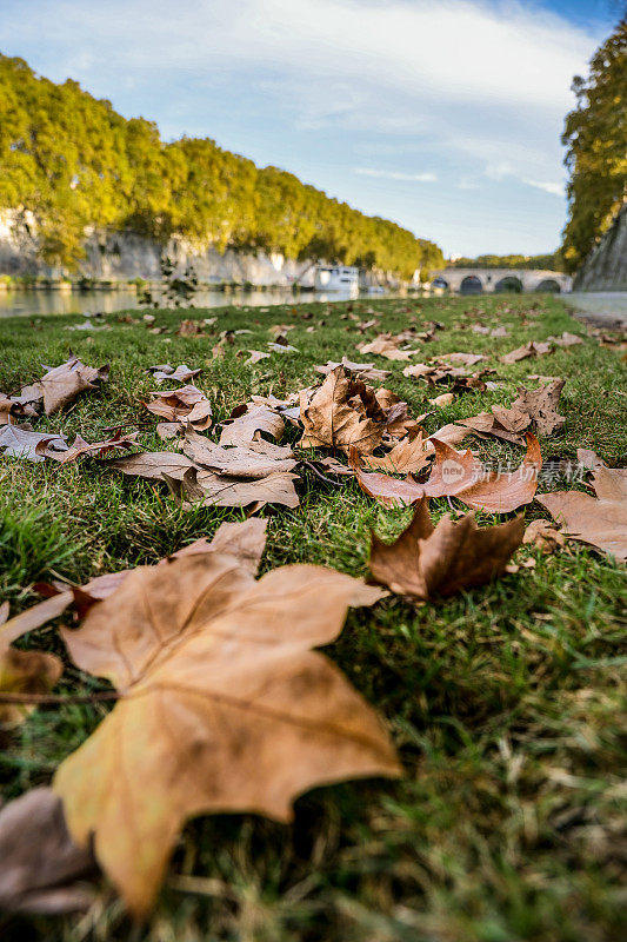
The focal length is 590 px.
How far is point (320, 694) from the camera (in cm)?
25.0
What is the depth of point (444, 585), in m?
0.255
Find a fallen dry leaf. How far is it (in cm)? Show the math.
Pixel: (213, 709)
Endpoints: (79, 843), (344, 578)
Span in the image = sqrt((344 - 79)**2 + (843 - 578)**2) = 375 px
Real span ~ 16.0 cm
Depth = focal length * real span / span in the image = 590 * 16.0 / 375 = 25.2 cm
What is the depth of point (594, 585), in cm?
25.6
